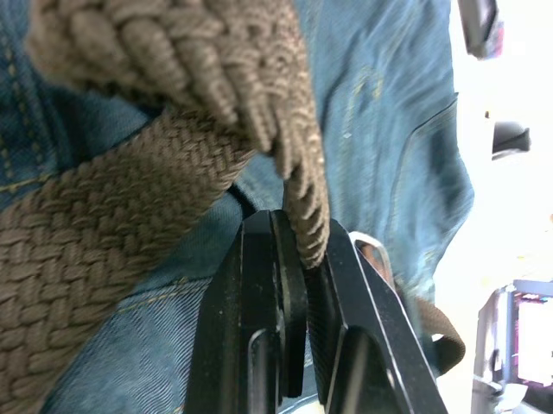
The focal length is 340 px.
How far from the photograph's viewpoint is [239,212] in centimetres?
11.7

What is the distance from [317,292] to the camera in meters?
0.065

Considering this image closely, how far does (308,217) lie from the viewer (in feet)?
0.209

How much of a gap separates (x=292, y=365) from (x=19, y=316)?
0.173ft

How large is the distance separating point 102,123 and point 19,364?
57 mm

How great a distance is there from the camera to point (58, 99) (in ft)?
0.271

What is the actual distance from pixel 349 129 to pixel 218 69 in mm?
140

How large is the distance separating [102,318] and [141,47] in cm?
5.8

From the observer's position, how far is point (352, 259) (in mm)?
67

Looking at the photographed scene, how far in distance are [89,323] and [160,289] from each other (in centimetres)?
2.6

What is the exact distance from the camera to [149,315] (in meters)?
0.094

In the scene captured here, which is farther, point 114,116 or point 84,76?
point 114,116

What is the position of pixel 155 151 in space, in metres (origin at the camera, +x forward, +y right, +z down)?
(0.088, -0.031, -0.014)

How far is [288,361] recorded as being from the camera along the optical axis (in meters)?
0.063

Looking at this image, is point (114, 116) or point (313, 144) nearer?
point (313, 144)

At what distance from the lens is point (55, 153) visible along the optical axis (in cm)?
8.2

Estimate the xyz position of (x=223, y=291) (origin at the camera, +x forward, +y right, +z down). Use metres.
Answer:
(0.062, -0.010, 0.015)

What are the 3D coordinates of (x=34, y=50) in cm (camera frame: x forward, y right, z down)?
(6.1, -4.4, -2.9)

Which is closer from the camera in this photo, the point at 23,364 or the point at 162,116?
the point at 23,364

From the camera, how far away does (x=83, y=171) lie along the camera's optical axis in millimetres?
81
